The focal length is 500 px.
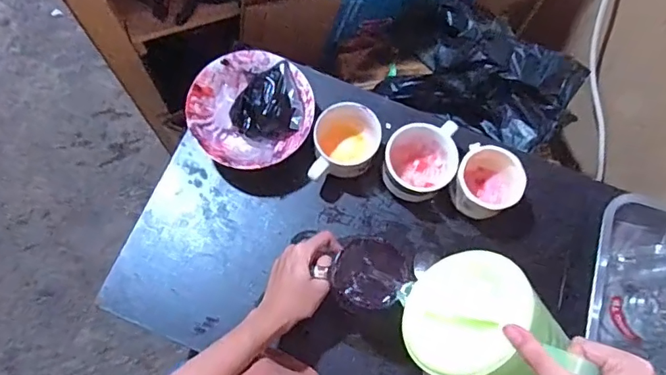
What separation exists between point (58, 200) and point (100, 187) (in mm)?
119

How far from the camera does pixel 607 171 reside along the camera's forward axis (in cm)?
91.7

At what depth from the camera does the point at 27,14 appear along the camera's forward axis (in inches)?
59.74

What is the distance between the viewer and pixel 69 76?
1457mm

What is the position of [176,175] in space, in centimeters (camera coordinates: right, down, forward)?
(-20.2, -1.5, 65.0)

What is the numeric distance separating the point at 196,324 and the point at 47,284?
0.891 metres

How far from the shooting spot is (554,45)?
1017mm

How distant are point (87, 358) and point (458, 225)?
1.044 metres

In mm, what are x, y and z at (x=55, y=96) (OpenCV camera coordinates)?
(-785, -258, 1425)

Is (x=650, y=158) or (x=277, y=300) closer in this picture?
(x=277, y=300)

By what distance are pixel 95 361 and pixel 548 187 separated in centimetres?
113.7

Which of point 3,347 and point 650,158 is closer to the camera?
point 650,158

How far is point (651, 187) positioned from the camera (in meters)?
0.843

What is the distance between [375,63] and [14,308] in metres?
1.098

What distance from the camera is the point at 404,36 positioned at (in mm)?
834

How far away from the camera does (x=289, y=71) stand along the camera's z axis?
0.635m

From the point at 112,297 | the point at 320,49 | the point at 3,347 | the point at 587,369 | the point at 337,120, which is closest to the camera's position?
the point at 587,369

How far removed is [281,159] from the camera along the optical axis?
61.8 centimetres

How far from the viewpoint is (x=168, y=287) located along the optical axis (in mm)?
613

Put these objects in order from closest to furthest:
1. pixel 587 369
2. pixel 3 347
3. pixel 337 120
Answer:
pixel 587 369
pixel 337 120
pixel 3 347

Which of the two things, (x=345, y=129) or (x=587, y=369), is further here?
(x=345, y=129)

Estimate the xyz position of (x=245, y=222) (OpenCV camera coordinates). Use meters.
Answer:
(-0.112, 0.044, 0.640)

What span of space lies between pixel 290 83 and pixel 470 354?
39.0 centimetres
